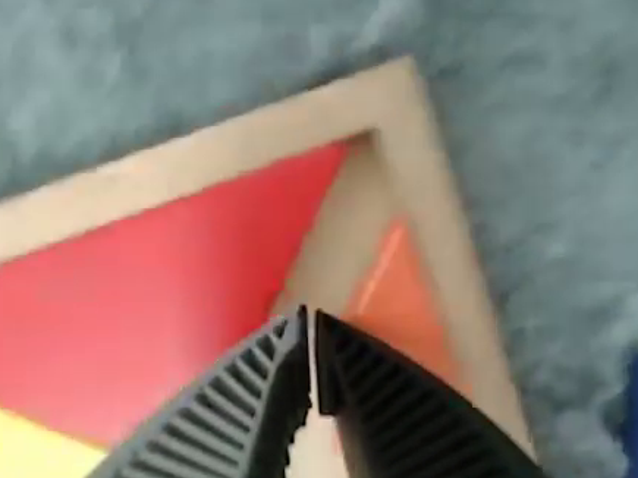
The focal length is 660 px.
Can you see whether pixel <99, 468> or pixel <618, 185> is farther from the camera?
Pixel <618, 185>.
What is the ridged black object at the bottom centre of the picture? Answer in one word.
Gripper
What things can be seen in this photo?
There is a wooden frame or tray holding red, orange and yellow flat pieces, a mottled grey surface, something dark blue at the right edge, and two ridged black gripper fingers.
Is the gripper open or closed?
The gripper looks closed or very nearly closed, with its two fingertips almost touching.
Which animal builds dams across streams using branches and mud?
The beaver
